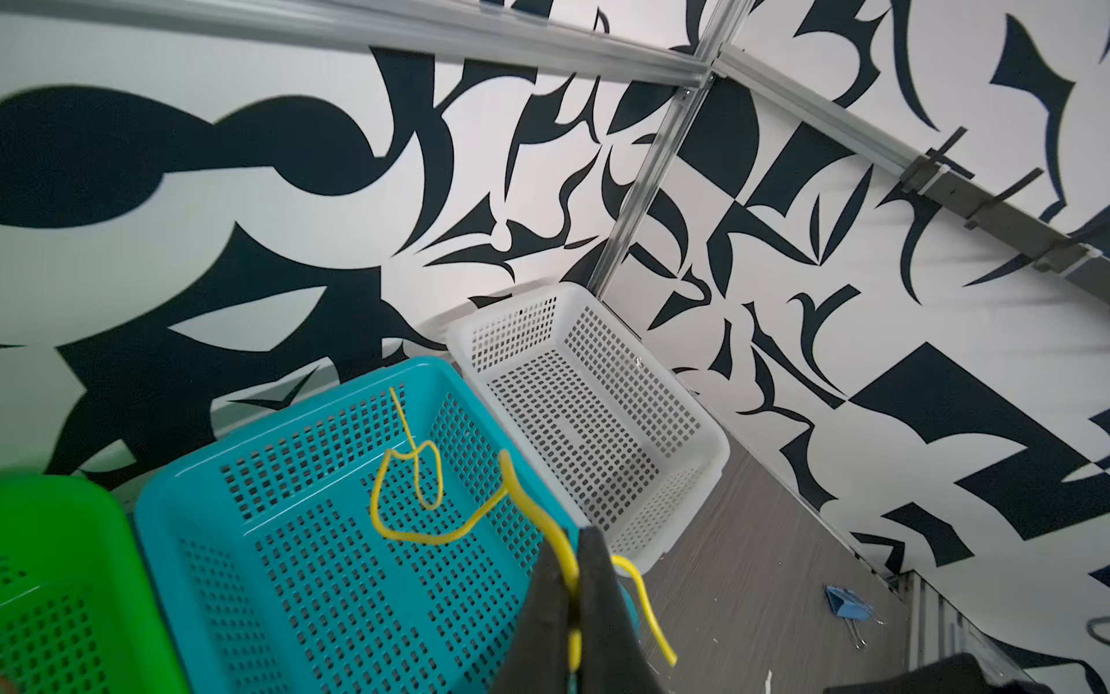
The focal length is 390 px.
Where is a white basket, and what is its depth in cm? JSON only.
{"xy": [626, 449], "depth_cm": 59.6}
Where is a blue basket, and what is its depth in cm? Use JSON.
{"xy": [306, 605], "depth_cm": 35.0}
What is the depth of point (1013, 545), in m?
0.547
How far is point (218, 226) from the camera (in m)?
0.293
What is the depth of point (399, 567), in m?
0.394
